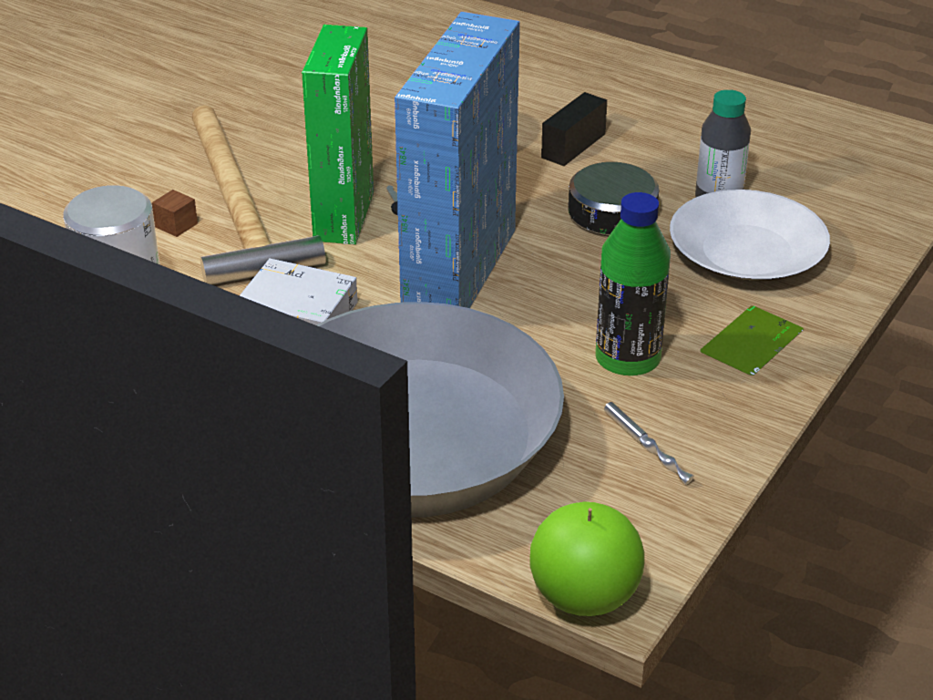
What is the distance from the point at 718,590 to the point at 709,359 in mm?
757

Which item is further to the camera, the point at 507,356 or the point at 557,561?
the point at 507,356

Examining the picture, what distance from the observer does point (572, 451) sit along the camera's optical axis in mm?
1331

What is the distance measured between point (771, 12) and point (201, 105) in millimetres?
1890

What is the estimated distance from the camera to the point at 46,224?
73.9 centimetres

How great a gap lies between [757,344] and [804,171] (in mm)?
295

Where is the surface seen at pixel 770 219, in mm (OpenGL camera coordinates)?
(287, 124, -1579)

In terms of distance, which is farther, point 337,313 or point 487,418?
point 337,313

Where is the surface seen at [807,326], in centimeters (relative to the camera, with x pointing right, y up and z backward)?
(29.9, 2.0, -146.2)

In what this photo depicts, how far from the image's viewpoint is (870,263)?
153.7 cm

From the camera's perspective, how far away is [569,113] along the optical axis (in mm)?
1672

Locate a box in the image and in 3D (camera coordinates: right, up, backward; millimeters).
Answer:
[457, 160], at (-7, 153, -1354)

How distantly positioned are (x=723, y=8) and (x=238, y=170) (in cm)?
198.4

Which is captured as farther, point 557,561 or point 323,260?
point 323,260

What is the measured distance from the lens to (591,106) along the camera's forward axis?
66.27 inches

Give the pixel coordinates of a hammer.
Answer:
[243, 215]

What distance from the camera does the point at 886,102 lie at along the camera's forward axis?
308.7 centimetres

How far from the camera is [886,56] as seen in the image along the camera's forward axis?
3226mm

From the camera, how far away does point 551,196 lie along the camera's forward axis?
64.03 inches
